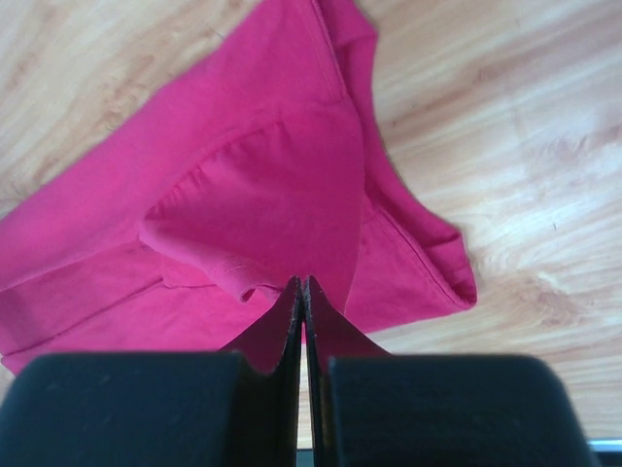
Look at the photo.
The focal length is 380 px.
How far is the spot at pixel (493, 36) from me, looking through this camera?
approximately 7.7 in
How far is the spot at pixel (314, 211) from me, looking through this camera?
approximately 10.4 in
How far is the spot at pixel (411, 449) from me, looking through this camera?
approximately 1.1 in
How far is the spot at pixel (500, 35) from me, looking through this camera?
approximately 7.6 in
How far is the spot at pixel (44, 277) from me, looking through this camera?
approximately 17.0 in
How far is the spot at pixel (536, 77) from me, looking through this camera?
approximately 7.7 in
